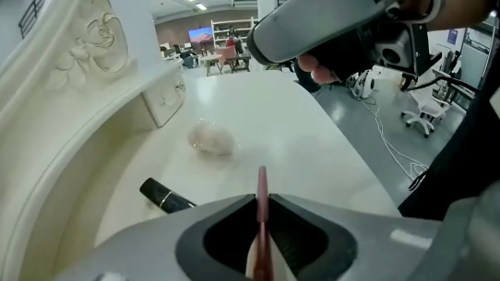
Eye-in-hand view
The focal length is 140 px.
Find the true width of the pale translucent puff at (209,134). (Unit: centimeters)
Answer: Roughly 3.3 cm.
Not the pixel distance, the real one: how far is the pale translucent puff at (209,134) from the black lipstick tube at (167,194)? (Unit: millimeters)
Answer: I get 76 mm.
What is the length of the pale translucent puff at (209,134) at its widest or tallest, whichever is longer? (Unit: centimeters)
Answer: 5.5 cm.
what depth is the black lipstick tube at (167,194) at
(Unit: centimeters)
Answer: About 10.5 cm.
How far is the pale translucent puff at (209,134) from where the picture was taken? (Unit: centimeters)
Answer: Its depth is about 15.3 cm.
